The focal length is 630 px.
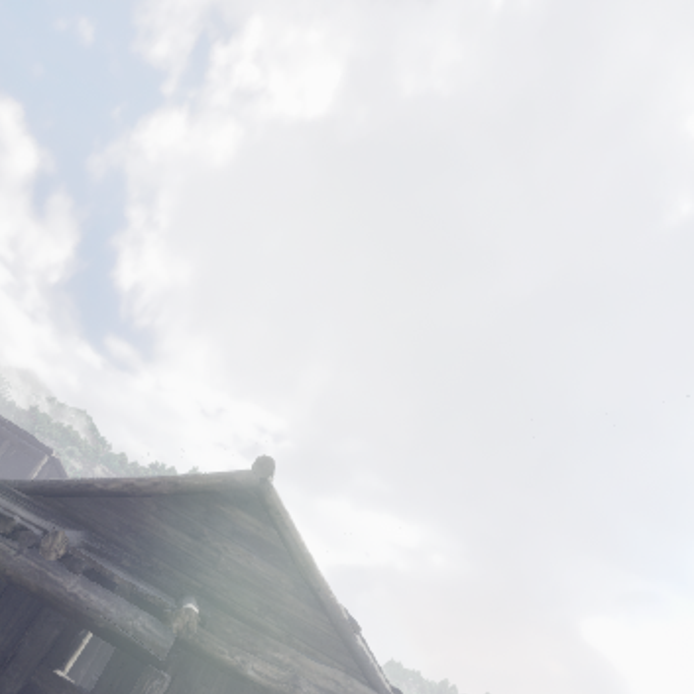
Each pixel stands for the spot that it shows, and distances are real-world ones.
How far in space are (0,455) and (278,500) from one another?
2922 cm

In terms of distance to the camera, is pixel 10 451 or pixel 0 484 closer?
pixel 0 484

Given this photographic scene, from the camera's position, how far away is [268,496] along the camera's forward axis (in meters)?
12.2

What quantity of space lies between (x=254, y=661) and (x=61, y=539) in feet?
13.9

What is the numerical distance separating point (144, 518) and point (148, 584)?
4.44ft

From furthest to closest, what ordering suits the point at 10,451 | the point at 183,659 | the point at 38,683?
the point at 10,451 > the point at 183,659 > the point at 38,683

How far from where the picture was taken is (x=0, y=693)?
31.0 feet

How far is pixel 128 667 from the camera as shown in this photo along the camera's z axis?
10.5 metres

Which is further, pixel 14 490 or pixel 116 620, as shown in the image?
pixel 14 490

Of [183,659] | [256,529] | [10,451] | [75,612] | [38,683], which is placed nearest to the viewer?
[75,612]

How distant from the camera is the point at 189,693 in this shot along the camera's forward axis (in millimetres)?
10666

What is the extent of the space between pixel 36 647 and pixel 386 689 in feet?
20.3

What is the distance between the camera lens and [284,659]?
37.3ft

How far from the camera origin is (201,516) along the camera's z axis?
11957mm

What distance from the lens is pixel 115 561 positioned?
10638mm

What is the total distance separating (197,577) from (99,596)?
9.28 feet

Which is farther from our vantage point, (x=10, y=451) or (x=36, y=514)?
(x=10, y=451)

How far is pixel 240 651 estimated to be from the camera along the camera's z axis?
11.2 meters

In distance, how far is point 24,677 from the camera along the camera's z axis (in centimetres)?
971

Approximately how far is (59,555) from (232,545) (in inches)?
143

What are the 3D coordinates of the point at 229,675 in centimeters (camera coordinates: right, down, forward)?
(-216, 575, 1098)

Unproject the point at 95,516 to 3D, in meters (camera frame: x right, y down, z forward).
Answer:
(-4.84, 3.20, 11.49)

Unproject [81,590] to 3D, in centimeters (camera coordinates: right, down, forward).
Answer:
(-394, 356, 887)
